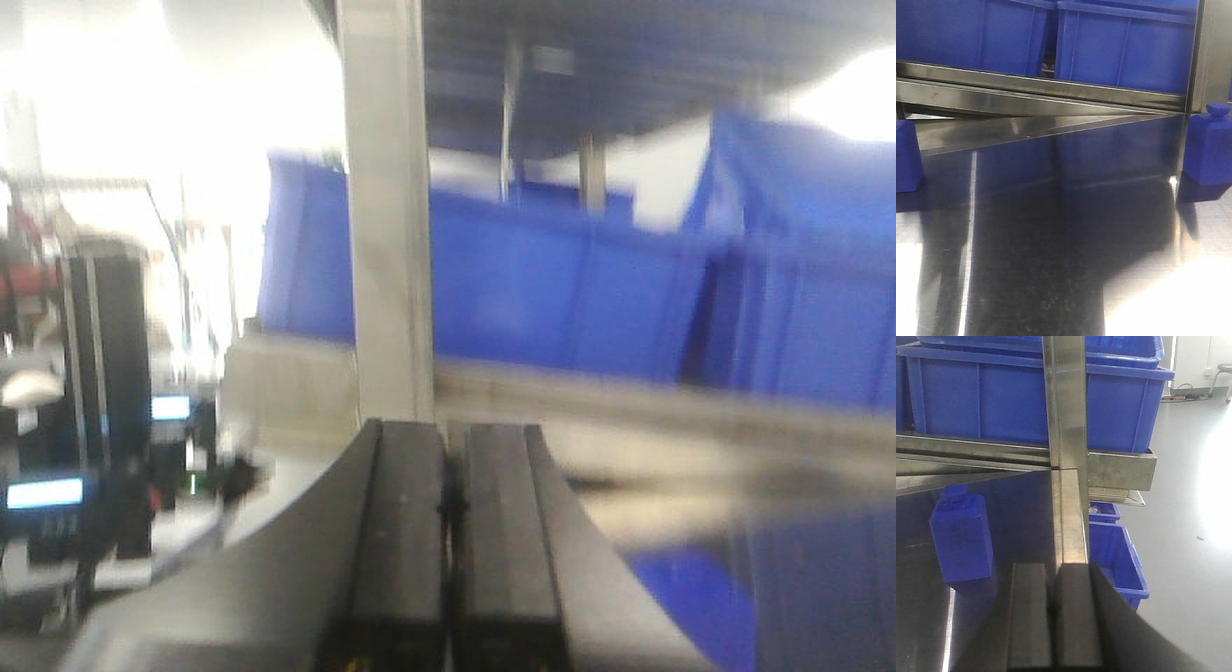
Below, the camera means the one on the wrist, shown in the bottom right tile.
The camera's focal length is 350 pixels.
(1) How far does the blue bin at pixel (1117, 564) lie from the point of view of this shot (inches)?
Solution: roughly 49.1 inches
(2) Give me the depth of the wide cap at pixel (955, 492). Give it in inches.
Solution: roughly 12.7 inches
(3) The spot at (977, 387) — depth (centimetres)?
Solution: roughly 60.3 centimetres
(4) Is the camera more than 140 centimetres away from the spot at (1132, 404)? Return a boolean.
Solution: false
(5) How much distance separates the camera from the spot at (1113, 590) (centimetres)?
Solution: roughly 10.1 centimetres
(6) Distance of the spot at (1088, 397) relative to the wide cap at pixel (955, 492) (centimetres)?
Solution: roughly 36.6 centimetres
